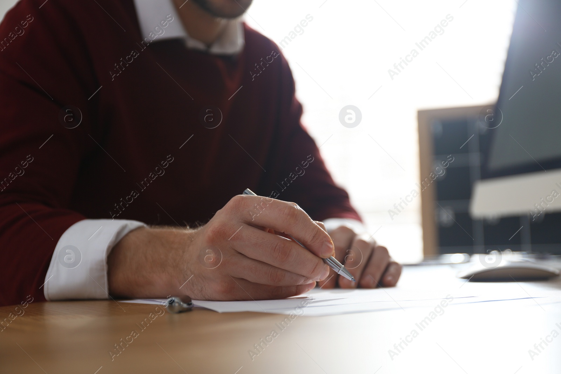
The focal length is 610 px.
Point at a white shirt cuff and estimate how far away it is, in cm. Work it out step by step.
Location: (84, 258)
Endpoints: (52, 300), (115, 219)
Apparent span = √((115 − 52)² + (300 − 219)²) = 103 px
True span ≈ 8.8 cm
Depth = focal length × true span / apparent span = 610 × 8.8 / 103 = 52.1 cm
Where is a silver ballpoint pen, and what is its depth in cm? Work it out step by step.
Location: (328, 261)
Endpoints: (244, 190), (355, 281)
Apparent span = √((355 − 244)² + (281 − 190)²) = 144 px
True span ≈ 11.2 cm
Depth = focal length × true span / apparent span = 610 × 11.2 / 144 = 47.4 cm
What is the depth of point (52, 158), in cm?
62.1
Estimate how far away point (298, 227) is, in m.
0.46
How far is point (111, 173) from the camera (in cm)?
75.8
